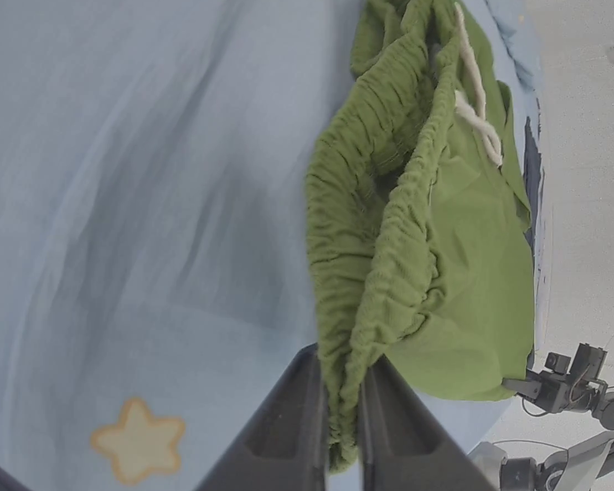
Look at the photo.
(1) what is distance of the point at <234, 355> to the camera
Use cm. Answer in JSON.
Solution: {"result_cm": 11.3}
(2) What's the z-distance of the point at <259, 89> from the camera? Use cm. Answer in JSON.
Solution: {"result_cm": 10.9}
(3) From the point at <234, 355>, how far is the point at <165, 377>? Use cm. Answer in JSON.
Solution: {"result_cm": 2.8}
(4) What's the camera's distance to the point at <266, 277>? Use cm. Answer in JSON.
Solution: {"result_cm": 12.1}
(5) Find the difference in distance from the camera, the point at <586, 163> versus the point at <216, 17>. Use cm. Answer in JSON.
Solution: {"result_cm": 61.7}
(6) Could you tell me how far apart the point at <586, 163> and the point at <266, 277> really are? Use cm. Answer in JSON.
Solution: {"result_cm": 120.1}
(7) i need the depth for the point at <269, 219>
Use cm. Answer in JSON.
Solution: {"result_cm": 11.9}
